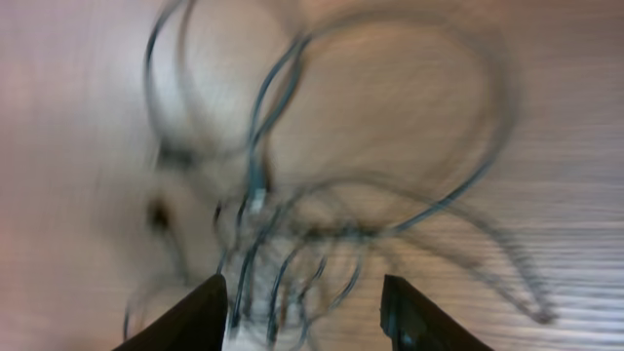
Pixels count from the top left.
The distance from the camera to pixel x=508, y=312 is 0.21 m.
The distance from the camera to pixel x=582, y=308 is 0.20 m.
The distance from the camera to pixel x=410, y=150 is 0.21 m.
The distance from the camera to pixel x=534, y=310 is 0.21 m.
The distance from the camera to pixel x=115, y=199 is 0.28 m.
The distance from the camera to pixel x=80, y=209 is 0.30 m.
